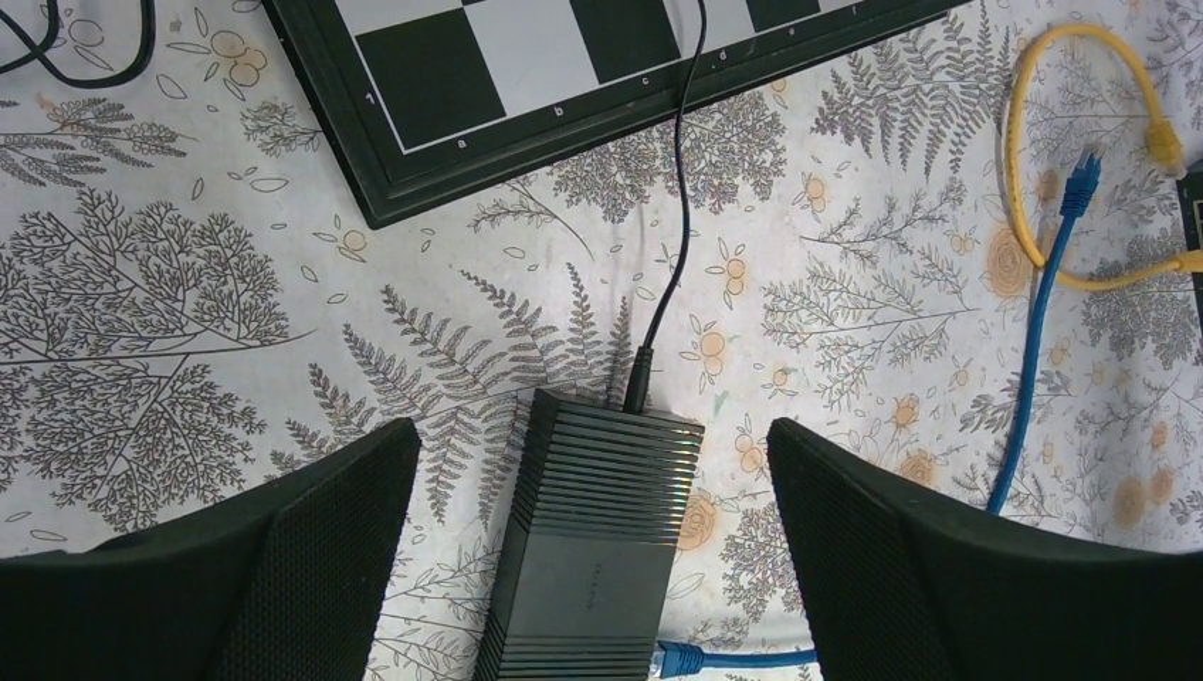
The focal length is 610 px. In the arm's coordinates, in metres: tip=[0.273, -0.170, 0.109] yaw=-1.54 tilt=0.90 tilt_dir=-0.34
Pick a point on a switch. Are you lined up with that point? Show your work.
Switch: pixel (596, 555)
Where the gripper would land, going straight down: (494, 381)
Gap right in the picture: about 0.032 m
Gap up in the picture: about -0.066 m
Picture right, in the arm's axes = (cos(yaw), sin(yaw)) = (cos(-1.54), sin(-1.54)) = (0.031, -1.000)
Picture up, in the arm's axes = (-sin(yaw), cos(yaw)) = (1.000, 0.031)
Move = gap right * picture right + gap up * picture up = 0.032 * (0.031, -1.000) + (-0.066) * (1.000, 0.031) = (-0.065, -0.034) m
Goal = tip + move = (0.273, -0.170) + (-0.065, -0.034) = (0.208, -0.204) m
Distance to move = sqrt((-0.065)^2 + (-0.034)^2) = 0.073 m
Lined up (within 0.02 m)? 0.073 >= 0.02, so no
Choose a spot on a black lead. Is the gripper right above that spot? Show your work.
Black lead: pixel (685, 213)
Where the gripper would land, going straight down: (494, 381)
Gap right in the picture: about 0.066 m
Gap up in the picture: about 0.064 m
Picture right, in the arm's axes = (cos(yaw), sin(yaw)) = (cos(-1.54), sin(-1.54)) = (0.031, -1.000)
Picture up, in the arm's axes = (-sin(yaw), cos(yaw)) = (1.000, 0.031)
Move = gap right * picture right + gap up * picture up = 0.066 * (0.031, -1.000) + 0.064 * (1.000, 0.031) = (0.066, -0.064) m
Goal = tip + move = (0.273, -0.170) + (0.066, -0.064) = (0.339, -0.234) m
Distance to move = sqrt(0.066^2 + (-0.064)^2) = 0.092 m
Lined up (within 0.02 m)? 0.092 >= 0.02, so no
